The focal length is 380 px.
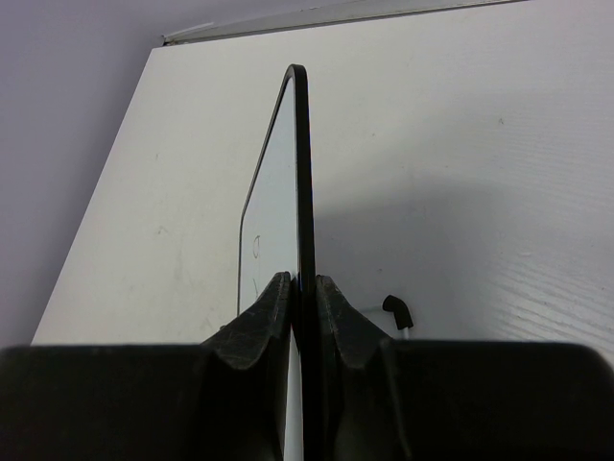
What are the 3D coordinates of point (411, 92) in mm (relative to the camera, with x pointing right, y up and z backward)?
(86, 110, -304)

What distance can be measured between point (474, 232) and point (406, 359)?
231 millimetres

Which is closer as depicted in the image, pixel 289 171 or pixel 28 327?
pixel 289 171

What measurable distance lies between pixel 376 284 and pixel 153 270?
12.71 inches

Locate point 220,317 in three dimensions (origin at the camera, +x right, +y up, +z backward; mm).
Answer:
(-84, -87, -375)

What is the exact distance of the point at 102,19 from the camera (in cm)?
67.4

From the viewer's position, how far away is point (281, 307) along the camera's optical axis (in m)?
0.104

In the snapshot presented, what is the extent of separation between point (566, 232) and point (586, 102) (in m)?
0.081

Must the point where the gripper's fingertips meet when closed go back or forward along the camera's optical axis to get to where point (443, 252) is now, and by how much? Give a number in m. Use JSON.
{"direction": "forward", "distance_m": 0.101}

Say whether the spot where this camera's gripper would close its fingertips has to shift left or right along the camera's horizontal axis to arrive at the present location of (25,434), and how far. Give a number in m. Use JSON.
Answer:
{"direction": "left", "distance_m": 0.019}

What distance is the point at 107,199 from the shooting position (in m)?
0.644

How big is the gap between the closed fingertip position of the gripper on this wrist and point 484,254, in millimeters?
142

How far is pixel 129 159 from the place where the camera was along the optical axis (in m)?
0.631

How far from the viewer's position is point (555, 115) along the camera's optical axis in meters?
0.229

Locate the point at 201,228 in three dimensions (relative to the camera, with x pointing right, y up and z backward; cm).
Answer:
(-12.0, 0.1, -43.8)

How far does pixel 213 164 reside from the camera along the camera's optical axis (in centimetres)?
46.0

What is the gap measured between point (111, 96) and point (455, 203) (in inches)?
27.82

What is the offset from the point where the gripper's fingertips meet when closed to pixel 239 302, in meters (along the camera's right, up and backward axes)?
(-0.057, -0.047, -0.194)

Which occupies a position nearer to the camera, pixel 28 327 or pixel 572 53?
pixel 572 53

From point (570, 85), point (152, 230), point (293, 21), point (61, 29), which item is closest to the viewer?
point (570, 85)

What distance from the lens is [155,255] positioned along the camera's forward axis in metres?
0.489

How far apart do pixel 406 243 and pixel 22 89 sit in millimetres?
696

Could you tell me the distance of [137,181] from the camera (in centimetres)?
58.6

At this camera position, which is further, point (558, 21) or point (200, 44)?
point (200, 44)

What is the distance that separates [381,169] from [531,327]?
0.153 meters

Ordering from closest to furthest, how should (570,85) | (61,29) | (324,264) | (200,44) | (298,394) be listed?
(298,394)
(570,85)
(324,264)
(200,44)
(61,29)

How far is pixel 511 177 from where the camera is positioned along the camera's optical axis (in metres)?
0.236
